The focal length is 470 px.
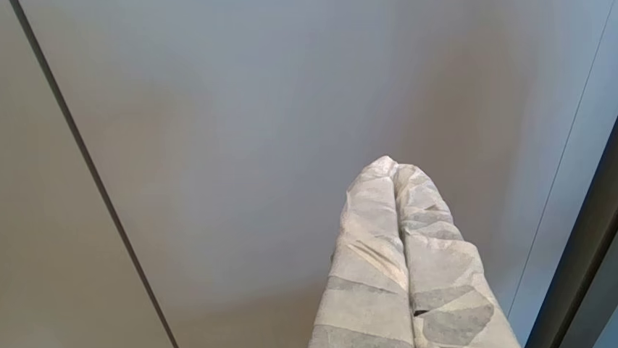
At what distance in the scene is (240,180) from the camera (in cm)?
40.9

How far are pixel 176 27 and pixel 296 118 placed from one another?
11.1 centimetres

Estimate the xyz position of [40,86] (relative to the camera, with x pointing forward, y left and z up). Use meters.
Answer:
(0.323, 0.172, 0.056)

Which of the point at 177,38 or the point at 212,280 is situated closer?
the point at 177,38

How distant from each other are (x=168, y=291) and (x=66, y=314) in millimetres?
90

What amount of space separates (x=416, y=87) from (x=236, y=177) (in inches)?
6.66

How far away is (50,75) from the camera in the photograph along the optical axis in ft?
1.054

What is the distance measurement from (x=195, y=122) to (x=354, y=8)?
0.472ft

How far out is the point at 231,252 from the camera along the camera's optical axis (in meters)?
0.457

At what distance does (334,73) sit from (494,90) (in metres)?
0.159

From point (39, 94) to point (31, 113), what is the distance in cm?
1.5

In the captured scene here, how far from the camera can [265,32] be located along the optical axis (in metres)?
0.337

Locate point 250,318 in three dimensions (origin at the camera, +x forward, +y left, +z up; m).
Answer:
(0.520, 0.064, -0.160)

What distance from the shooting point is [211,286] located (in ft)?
1.565

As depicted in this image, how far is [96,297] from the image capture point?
1.461 ft

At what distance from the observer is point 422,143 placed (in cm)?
43.5

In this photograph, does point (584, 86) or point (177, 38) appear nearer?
point (177, 38)

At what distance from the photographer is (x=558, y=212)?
60.1 cm

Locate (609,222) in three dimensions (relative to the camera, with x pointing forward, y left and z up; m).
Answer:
(0.594, -0.404, -0.065)

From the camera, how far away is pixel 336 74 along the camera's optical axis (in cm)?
37.0
